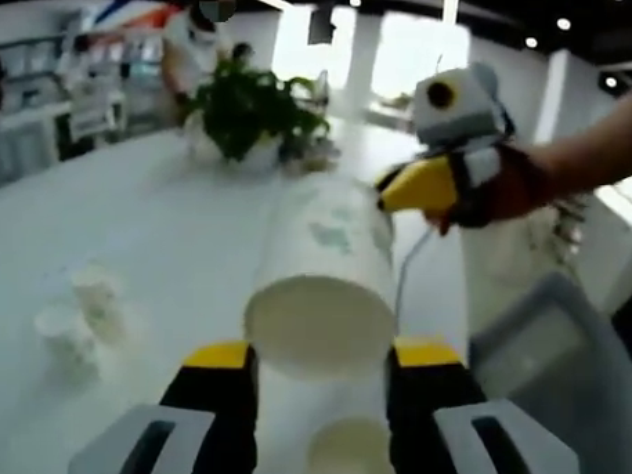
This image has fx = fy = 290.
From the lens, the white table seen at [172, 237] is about 18.9 inches away.
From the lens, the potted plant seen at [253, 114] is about 25.7 inches away.
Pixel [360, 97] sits 178.6 inches from the camera.
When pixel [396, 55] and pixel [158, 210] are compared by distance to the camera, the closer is pixel [158, 210].
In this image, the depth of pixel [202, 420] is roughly 2.4 inches.
